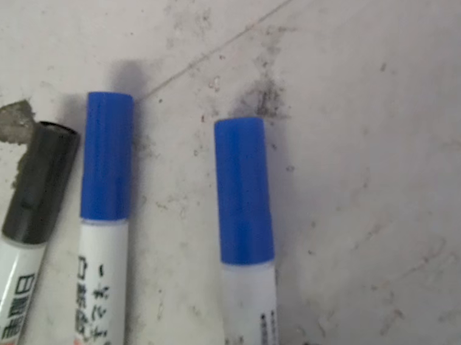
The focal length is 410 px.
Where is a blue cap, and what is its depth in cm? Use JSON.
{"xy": [241, 152], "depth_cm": 10.2}
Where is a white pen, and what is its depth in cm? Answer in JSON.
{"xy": [42, 180], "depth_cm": 12.3}
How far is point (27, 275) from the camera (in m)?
0.127
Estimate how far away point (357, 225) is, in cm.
10.3
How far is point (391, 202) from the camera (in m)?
0.100
